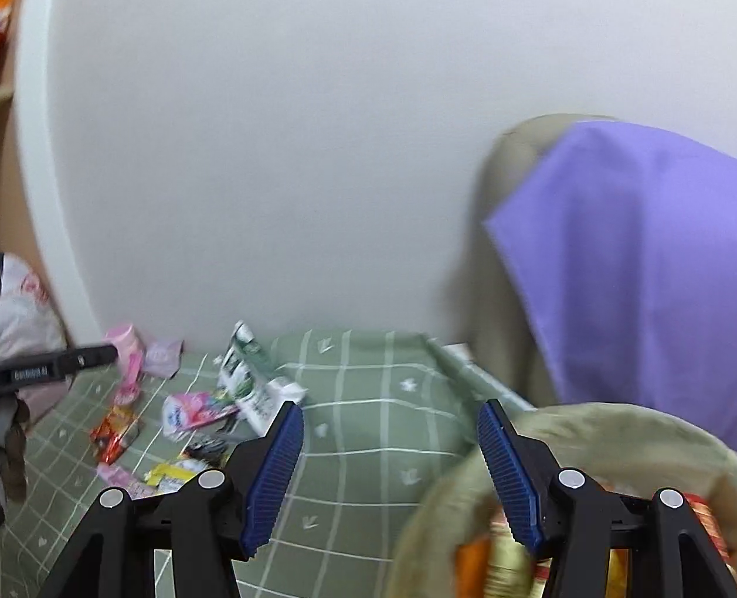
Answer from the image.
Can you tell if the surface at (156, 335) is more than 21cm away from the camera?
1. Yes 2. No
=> 1
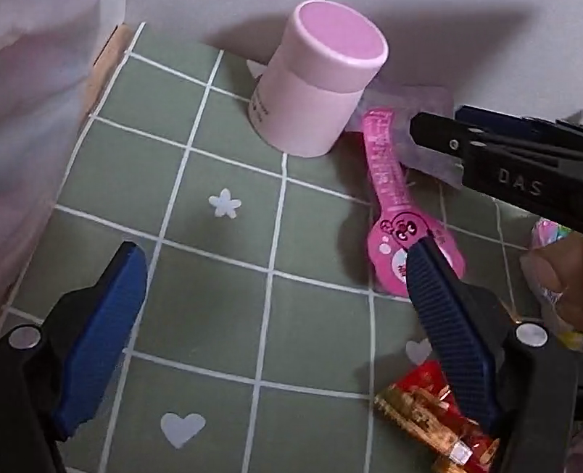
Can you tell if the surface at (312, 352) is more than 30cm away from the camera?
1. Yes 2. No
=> 2
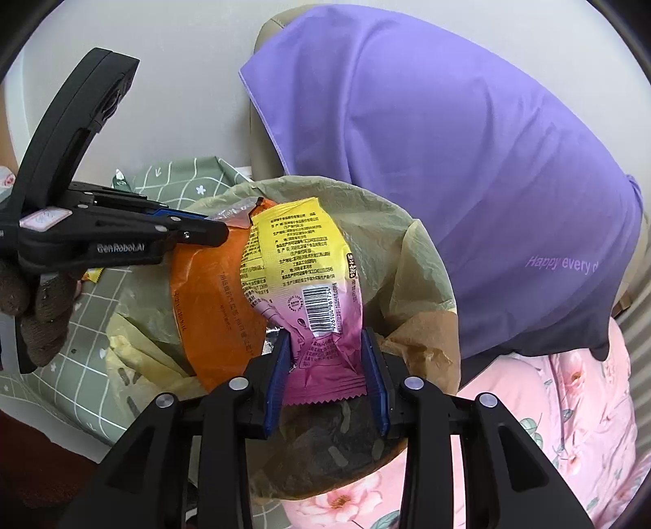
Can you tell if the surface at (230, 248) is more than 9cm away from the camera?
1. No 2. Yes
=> 2
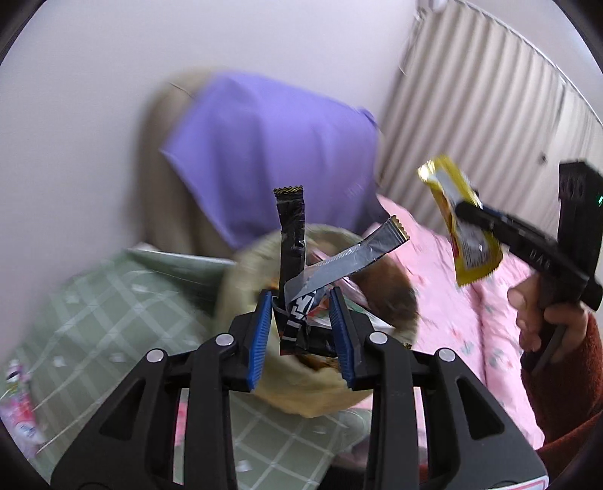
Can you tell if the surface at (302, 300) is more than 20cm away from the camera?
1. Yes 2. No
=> 2
